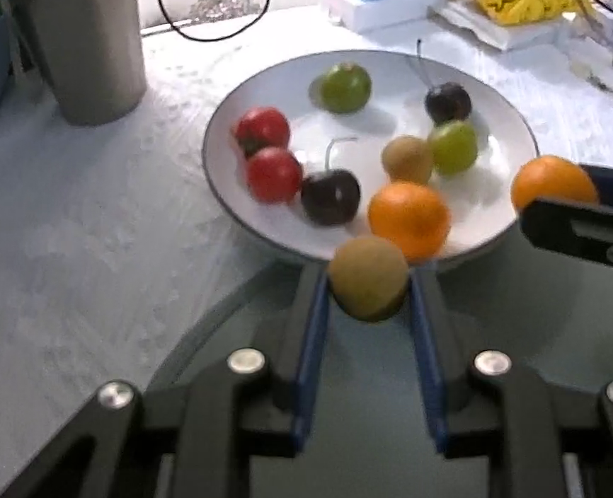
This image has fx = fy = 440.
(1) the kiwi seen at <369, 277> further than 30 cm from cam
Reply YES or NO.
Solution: NO
